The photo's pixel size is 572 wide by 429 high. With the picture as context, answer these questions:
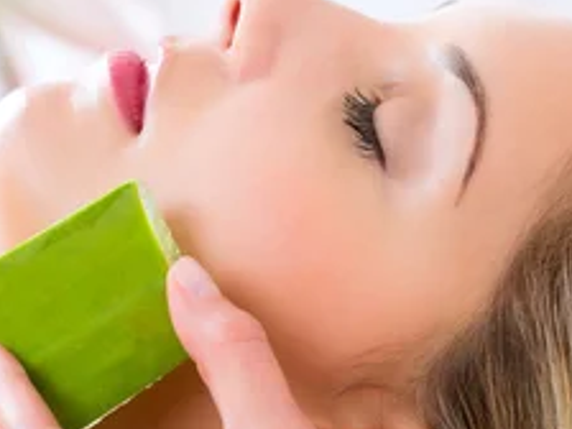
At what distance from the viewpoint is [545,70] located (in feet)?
3.55

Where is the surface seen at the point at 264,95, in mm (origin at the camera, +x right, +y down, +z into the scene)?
(-12, -68, 1029)

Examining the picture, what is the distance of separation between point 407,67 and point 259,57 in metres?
0.09

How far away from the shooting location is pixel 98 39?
1.41 m

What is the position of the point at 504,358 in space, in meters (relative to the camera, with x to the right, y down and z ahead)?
(0.13, 0.08, 1.05)

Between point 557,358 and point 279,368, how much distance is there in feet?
0.56

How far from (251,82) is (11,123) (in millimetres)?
146

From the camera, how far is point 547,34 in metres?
1.10

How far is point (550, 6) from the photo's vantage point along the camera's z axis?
261 cm

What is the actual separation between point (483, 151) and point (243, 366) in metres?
0.21

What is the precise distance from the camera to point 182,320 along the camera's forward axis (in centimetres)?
96

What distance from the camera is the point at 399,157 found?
104cm

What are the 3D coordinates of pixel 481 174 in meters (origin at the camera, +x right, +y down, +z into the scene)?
(0.11, -0.02, 1.05)

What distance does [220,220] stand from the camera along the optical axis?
3.31 ft

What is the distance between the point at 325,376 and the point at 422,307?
7cm

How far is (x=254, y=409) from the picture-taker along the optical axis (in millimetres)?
942

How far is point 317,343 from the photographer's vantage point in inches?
40.5

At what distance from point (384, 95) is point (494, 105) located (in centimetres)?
7
